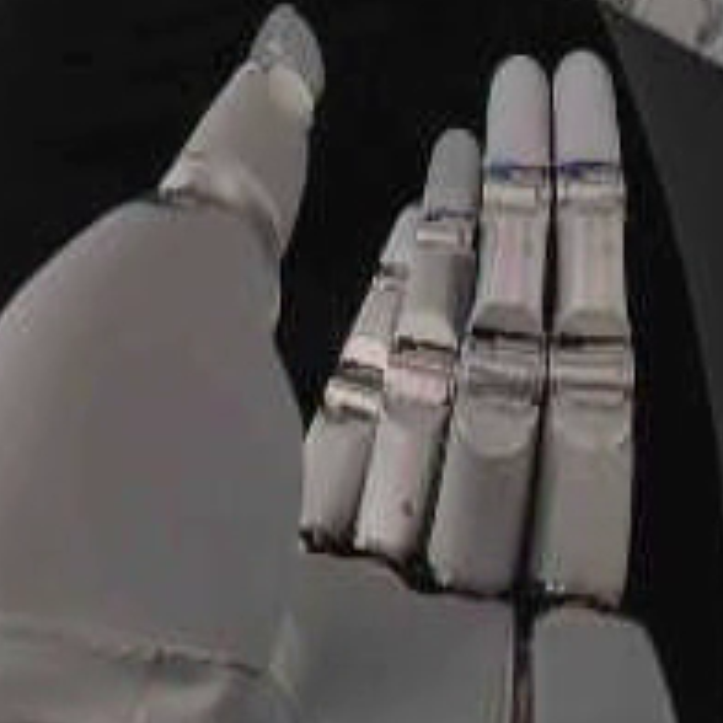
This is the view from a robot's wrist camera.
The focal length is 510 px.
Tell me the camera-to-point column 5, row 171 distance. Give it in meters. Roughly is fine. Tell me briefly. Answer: Point column 5, row 171 appears at a camera distance of 0.66m.
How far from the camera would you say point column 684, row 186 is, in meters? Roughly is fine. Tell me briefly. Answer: The depth of point column 684, row 186 is 0.26m.
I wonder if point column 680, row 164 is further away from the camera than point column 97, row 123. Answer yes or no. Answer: no
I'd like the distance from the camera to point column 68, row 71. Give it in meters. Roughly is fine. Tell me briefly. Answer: From where the picture was taken, point column 68, row 71 is about 0.70m away.
